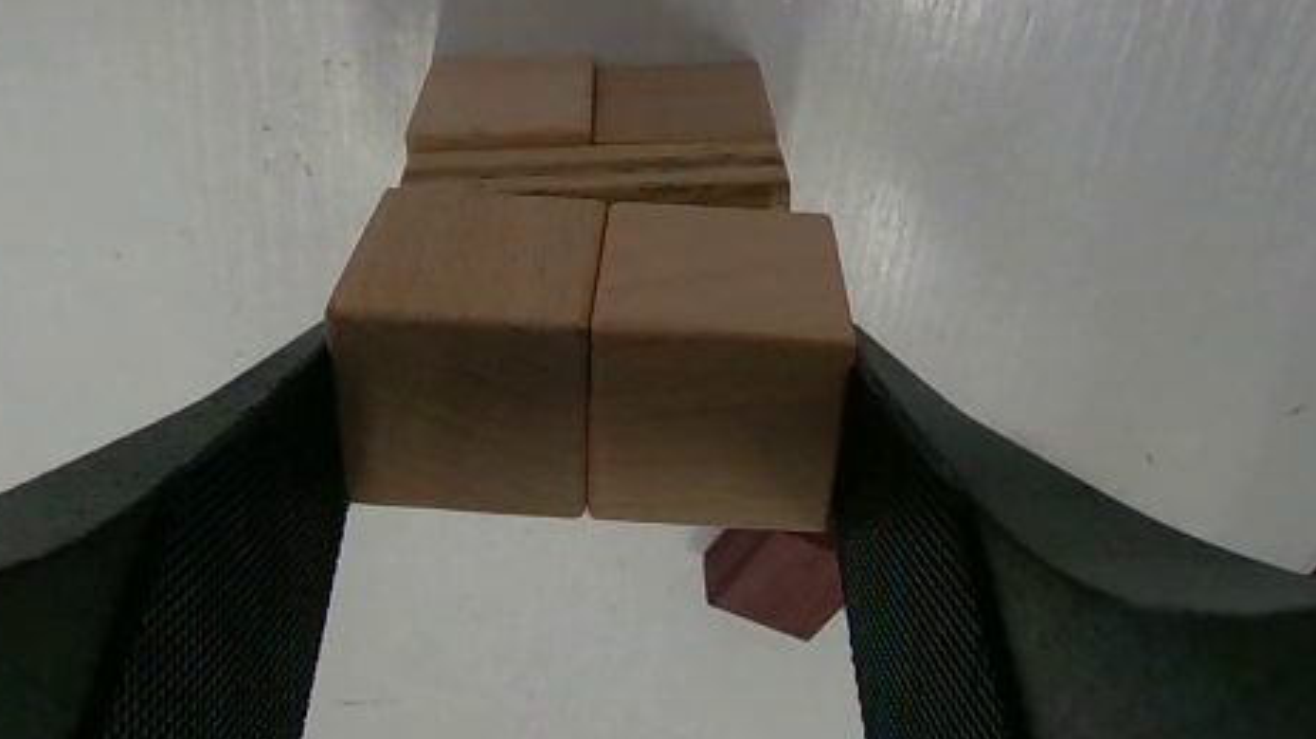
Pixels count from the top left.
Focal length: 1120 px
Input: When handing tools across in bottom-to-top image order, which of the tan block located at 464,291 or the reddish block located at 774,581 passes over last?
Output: The tan block
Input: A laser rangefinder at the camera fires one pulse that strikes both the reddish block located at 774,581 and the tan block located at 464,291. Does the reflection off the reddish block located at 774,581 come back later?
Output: Yes
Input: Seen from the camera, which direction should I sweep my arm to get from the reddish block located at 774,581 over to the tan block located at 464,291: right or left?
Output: Left
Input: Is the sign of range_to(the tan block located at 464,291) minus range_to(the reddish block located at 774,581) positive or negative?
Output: Negative
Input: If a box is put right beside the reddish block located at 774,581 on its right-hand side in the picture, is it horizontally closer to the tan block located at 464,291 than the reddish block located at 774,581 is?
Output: No
